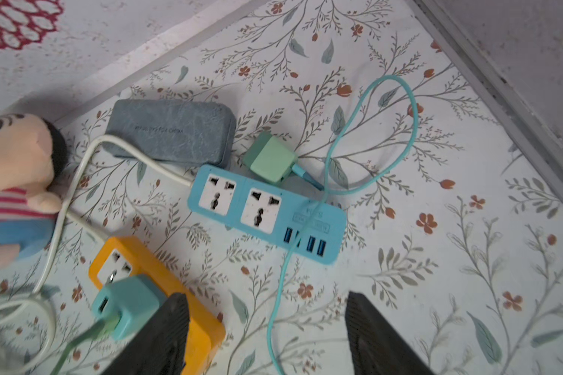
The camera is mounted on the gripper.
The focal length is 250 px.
Pushing a blind up over this picture from the bottom, which disappears first: the teal plug at pixel (131, 298) or the pale green charger plug at pixel (271, 160)? -> the teal plug
Would pushing the orange power strip at pixel (206, 333) toward the gripper mean moving it leftward in the camera's view? -> no
If the photo were cut vertically halfway between the blue power strip at pixel (253, 206) and the teal plug at pixel (131, 298), would the teal plug at pixel (131, 298) be on the right or left piece? -> left
Which side of the pale green charger plug at pixel (271, 160) is the inner side, facing the teal plug at pixel (131, 298), in the image, right or left? -> left
